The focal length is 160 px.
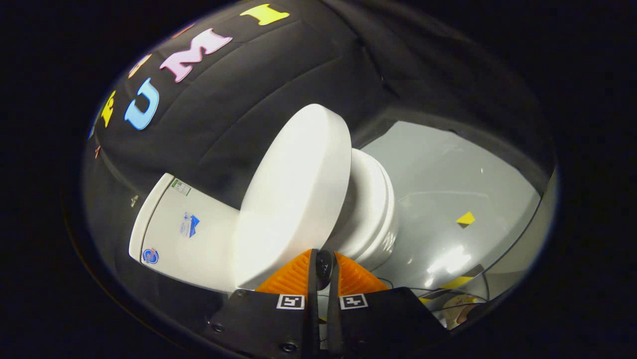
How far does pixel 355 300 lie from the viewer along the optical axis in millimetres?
63

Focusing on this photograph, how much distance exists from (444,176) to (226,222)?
753mm

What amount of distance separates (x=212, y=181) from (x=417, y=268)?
43.56 inches

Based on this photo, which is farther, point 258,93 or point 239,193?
point 239,193

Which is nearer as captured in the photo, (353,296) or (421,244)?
(353,296)

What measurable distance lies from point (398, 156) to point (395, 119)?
0.354 m

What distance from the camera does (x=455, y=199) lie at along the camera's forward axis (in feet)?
1.327

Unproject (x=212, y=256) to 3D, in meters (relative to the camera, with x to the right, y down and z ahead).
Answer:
(-0.290, 0.209, 0.314)

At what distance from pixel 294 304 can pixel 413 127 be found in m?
0.894

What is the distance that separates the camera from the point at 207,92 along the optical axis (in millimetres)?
478

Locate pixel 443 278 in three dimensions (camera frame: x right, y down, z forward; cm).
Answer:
(34.1, 30.1, 29.1)

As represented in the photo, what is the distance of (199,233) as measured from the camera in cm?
33.5

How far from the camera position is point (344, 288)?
3.25 inches

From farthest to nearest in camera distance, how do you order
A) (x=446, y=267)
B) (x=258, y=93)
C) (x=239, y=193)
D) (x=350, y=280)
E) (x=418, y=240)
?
(x=239, y=193) → (x=258, y=93) → (x=418, y=240) → (x=446, y=267) → (x=350, y=280)

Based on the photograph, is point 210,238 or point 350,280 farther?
point 210,238

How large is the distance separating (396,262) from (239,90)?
0.976 meters

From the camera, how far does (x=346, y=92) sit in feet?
2.279

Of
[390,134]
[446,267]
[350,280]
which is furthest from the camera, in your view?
[390,134]

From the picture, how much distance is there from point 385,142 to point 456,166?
1.310 feet

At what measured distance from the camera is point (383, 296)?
2.46 inches

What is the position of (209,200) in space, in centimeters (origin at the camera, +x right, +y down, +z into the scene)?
(-37.0, 5.4, 43.7)

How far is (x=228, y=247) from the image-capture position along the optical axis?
0.368m

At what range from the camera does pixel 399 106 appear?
763mm
